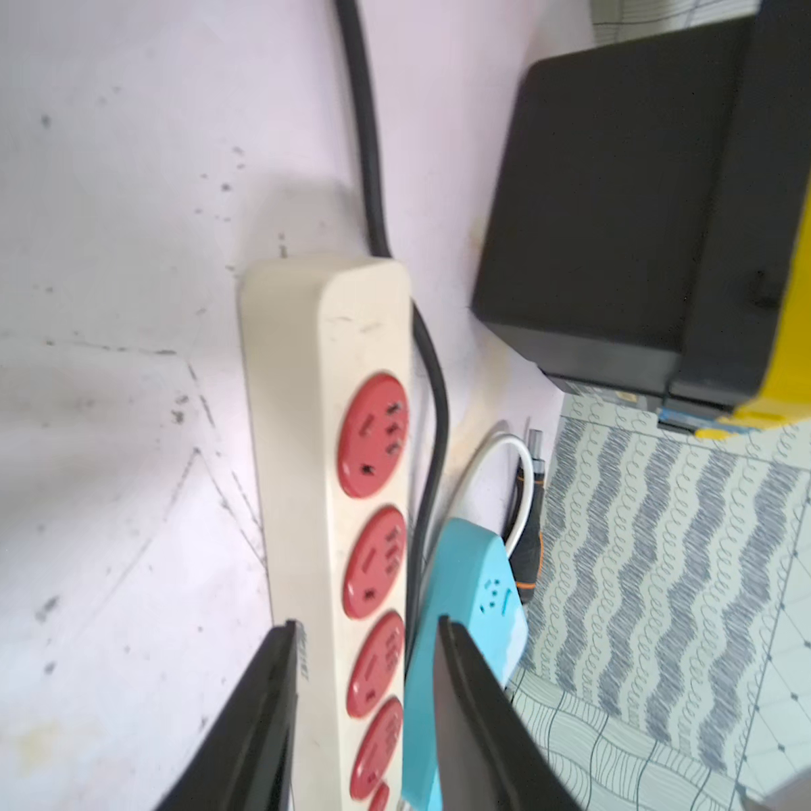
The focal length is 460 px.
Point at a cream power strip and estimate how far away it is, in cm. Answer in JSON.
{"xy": [324, 308], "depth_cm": 11.0}
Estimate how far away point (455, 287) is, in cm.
23.9
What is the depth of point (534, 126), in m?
0.25
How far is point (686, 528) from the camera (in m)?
0.56
